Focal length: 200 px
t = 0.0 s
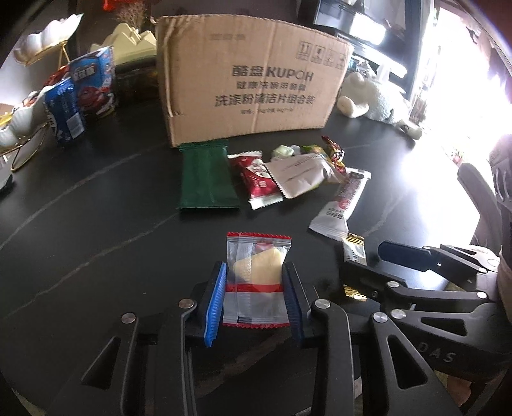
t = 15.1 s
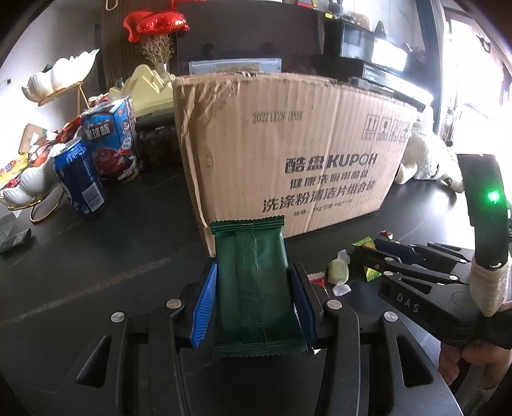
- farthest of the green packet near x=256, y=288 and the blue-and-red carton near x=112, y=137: the blue-and-red carton
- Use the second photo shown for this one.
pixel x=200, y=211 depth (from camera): 13.9 cm
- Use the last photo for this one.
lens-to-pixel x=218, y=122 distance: 9.8 cm
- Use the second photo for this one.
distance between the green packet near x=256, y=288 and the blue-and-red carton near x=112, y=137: 29.2 cm
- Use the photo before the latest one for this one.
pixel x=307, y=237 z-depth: 16.0 cm
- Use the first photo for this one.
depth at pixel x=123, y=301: 10.9 cm
